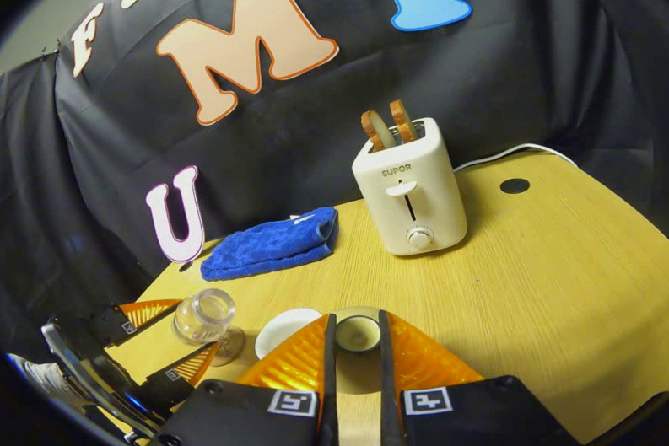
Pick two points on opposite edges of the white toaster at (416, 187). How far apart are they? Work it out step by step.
True span ≈ 11.8 cm
Edge pixels: (366, 204), (453, 176)
Apparent span = √((453 − 366)² + (204 − 176)²) = 91 px
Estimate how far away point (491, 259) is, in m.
0.304
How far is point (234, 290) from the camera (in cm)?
47.3
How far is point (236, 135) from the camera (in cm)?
61.7
